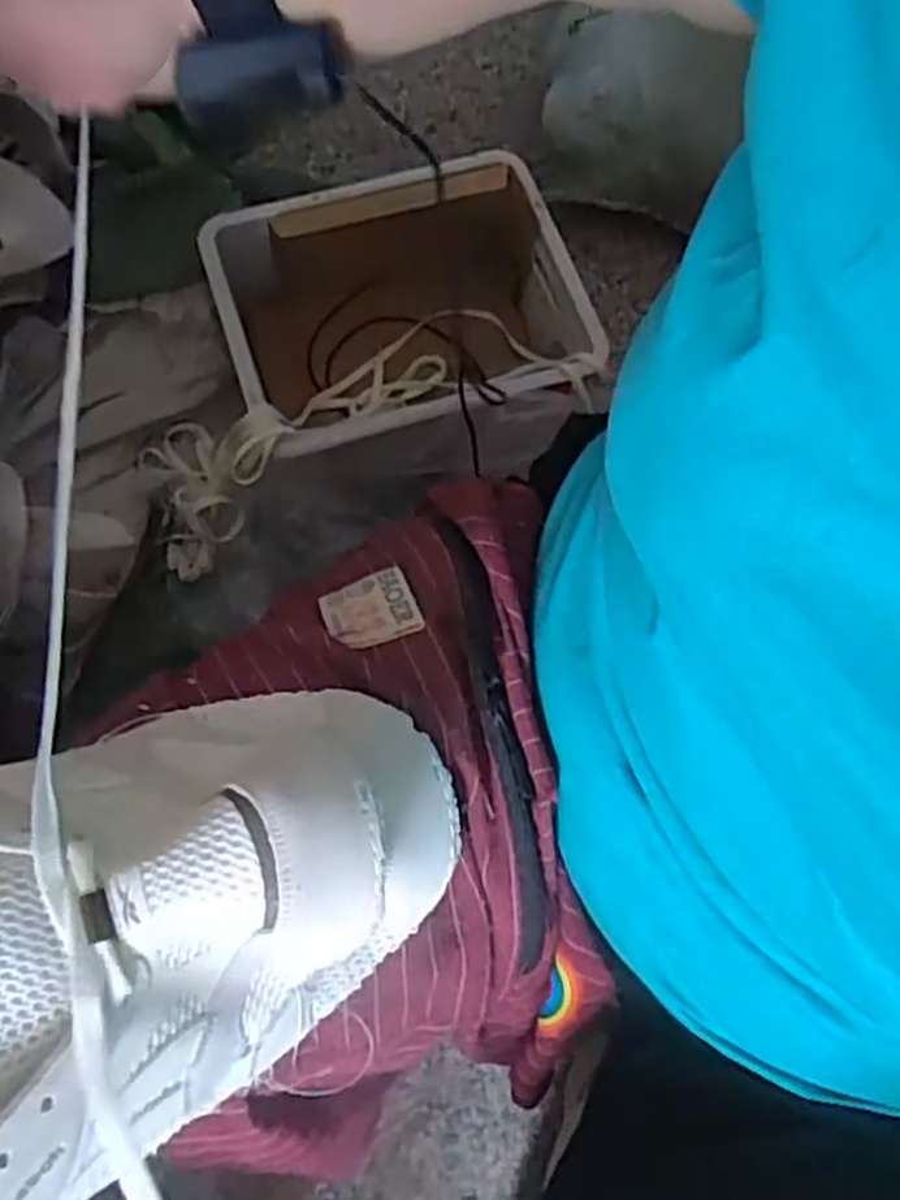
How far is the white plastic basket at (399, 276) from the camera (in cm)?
82.5
